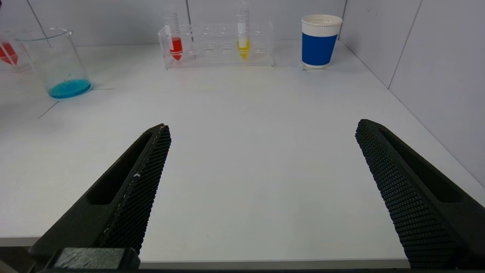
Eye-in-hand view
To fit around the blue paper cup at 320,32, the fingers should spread 6.4 centimetres.
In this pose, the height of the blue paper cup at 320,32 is 9.0 centimetres.
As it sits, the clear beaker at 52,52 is 10.4 centimetres tall.
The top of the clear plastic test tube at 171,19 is 10.5 centimetres above the work surface.
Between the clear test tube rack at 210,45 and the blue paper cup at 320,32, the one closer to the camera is the blue paper cup.
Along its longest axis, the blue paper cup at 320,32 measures 10.9 centimetres.
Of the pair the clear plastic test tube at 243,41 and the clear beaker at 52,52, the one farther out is the clear plastic test tube.
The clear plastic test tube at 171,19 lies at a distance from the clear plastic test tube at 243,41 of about 15.0 centimetres.
